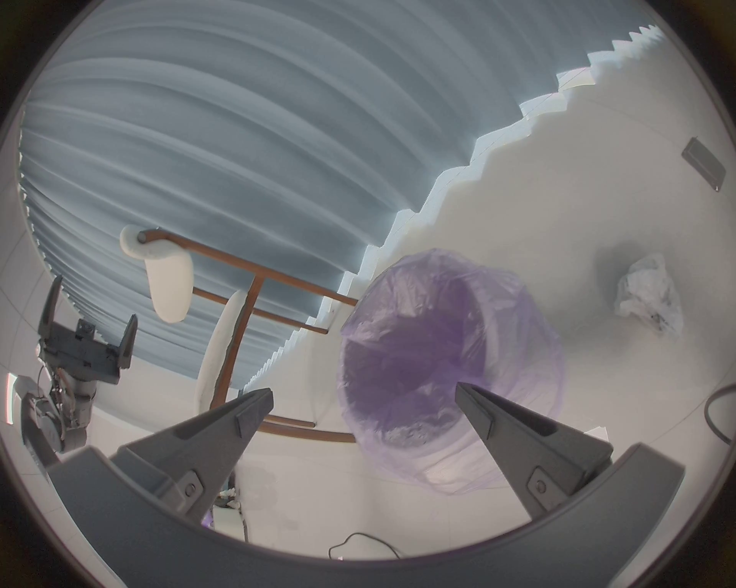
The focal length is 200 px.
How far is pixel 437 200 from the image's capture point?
622mm

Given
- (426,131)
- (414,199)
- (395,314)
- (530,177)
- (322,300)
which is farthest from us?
(322,300)

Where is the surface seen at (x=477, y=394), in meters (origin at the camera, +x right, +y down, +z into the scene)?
(0.050, 0.045, 0.077)

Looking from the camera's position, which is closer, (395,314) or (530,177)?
(395,314)

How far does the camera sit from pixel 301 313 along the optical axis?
1.02 metres

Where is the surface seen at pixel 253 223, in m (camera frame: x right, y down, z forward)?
(-0.402, -0.255, 0.617)

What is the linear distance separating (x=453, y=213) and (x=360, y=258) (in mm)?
423

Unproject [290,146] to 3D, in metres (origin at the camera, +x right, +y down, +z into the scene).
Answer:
(-0.239, -0.464, 0.500)

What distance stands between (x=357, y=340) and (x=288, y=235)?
22.58 inches

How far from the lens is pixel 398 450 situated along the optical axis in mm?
159

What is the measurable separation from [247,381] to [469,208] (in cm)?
285.9

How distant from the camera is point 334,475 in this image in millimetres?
535

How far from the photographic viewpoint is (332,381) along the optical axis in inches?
29.85

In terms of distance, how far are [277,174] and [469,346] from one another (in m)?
0.65

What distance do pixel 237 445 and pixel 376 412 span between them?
18.5cm

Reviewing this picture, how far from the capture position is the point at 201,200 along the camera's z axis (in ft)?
1.68

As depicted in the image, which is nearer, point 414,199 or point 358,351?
point 358,351

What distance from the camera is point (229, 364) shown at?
0.43 metres

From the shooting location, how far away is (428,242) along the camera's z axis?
591 mm

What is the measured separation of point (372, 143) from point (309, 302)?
78.1 cm

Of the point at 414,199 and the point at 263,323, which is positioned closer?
the point at 414,199

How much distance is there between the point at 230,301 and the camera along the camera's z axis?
1.444 ft

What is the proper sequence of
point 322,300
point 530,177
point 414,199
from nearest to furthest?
point 530,177 < point 414,199 < point 322,300
